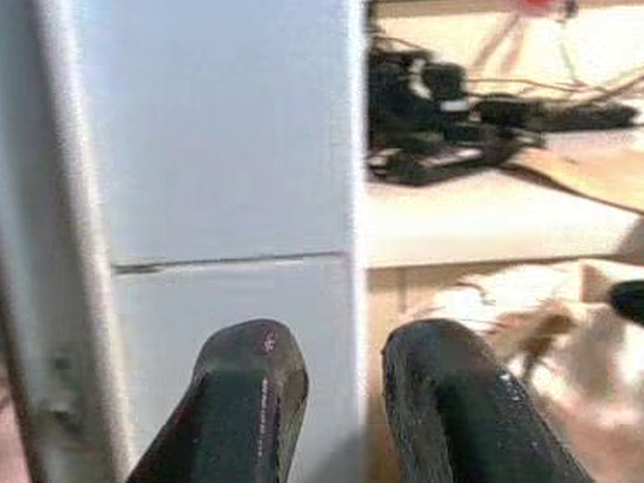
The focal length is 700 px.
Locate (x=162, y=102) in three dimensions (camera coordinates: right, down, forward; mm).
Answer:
(-73, -63, 317)

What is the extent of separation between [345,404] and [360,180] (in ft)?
0.416

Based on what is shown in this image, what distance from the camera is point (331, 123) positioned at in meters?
0.334

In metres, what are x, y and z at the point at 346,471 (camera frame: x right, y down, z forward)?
(0.014, 0.135, 0.398)

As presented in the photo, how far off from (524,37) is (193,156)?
35.02 inches

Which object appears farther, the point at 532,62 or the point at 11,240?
the point at 532,62

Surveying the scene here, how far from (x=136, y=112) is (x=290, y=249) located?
99 millimetres

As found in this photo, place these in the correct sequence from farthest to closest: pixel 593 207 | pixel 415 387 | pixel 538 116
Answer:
1. pixel 538 116
2. pixel 593 207
3. pixel 415 387

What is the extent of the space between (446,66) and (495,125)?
0.172m

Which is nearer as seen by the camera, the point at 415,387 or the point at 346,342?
the point at 415,387

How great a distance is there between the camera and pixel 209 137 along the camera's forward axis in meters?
0.325

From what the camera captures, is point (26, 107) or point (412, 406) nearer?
point (412, 406)

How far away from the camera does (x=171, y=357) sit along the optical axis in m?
0.355

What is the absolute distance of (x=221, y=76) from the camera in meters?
0.318

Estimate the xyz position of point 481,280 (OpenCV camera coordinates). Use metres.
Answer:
(0.107, 0.028, 0.479)

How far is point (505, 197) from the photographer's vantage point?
28.43 inches

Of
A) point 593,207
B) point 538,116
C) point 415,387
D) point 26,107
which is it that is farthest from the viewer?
point 538,116

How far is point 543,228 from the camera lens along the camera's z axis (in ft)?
2.083

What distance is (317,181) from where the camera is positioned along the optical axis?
34.1 cm

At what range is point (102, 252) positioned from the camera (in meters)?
0.330

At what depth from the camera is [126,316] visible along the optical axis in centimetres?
34.3

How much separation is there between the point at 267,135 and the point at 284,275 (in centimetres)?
7.1

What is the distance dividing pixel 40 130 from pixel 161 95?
2.19 inches
